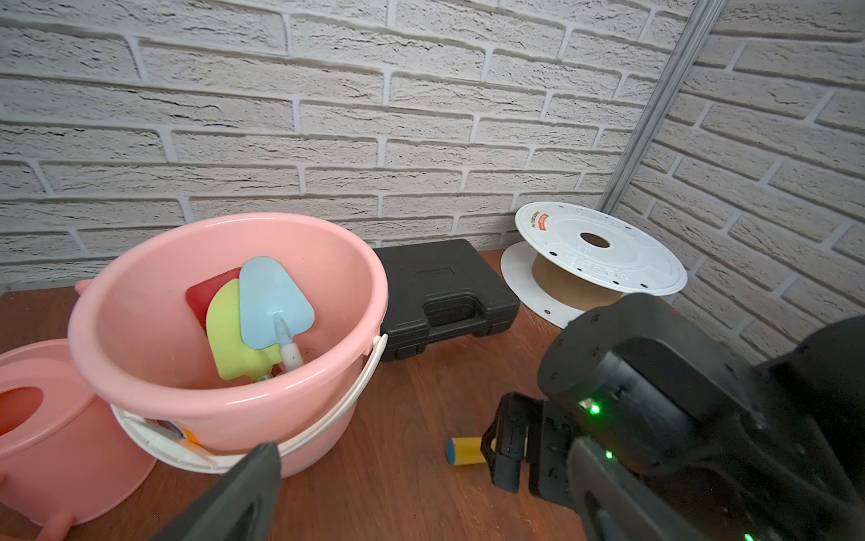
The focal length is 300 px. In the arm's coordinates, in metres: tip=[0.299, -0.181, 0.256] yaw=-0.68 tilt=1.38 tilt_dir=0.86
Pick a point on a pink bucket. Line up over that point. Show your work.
Pink bucket: pixel (140, 300)
Spot straight below the gripper: below the image
Offset right in the image: about -0.223 m
Offset up in the image: about 0.145 m
Image right, in the arm's axes = (cos(yaw), sin(yaw)) = (cos(-0.68), sin(-0.68)) = (0.778, -0.629)
Image up, in the arm's axes = (-sin(yaw), cos(yaw)) = (0.629, 0.778)
Move = offset right * image right + offset up * image up = -0.223 * (0.778, -0.629) + 0.145 * (0.629, 0.778) = (-0.082, 0.253) m
New position = tip + move = (0.299, -0.181) + (-0.082, 0.253) = (0.217, 0.072) m
Distance to move = sqrt((-0.082)^2 + 0.253^2) = 0.266 m
Lined up before moving (within 0.02 m)? 0.266 >= 0.02, so no
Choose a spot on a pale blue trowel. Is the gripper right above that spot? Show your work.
Pale blue trowel: pixel (271, 304)
Spot straight below the gripper: below the image
Offset right in the image: about -0.142 m
Offset up in the image: about 0.198 m
Image right, in the arm's axes = (cos(yaw), sin(yaw)) = (cos(-0.68), sin(-0.68)) = (0.778, -0.629)
Image up, in the arm's axes = (-sin(yaw), cos(yaw)) = (0.629, 0.778)
Move = offset right * image right + offset up * image up = -0.142 * (0.778, -0.629) + 0.198 * (0.629, 0.778) = (0.014, 0.243) m
New position = tip + move = (0.299, -0.181) + (0.014, 0.243) = (0.313, 0.062) m
Distance to move = sqrt(0.014^2 + 0.243^2) = 0.243 m
Lined up (within 0.02 m)? 0.243 >= 0.02, so no
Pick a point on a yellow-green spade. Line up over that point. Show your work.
Yellow-green spade: pixel (224, 337)
Spot straight below the gripper: below the image
Offset right in the image: about -0.174 m
Offset up in the image: about 0.159 m
Image right, in the arm's axes = (cos(yaw), sin(yaw)) = (cos(-0.68), sin(-0.68)) = (0.778, -0.629)
Image up, in the arm's axes = (-sin(yaw), cos(yaw)) = (0.629, 0.778)
Move = offset right * image right + offset up * image up = -0.174 * (0.778, -0.629) + 0.159 * (0.629, 0.778) = (-0.035, 0.233) m
New position = tip + move = (0.299, -0.181) + (-0.035, 0.233) = (0.264, 0.052) m
Distance to move = sqrt((-0.035)^2 + 0.233^2) = 0.236 m
Lined up before moving (within 0.02 m)? 0.236 >= 0.02, so no
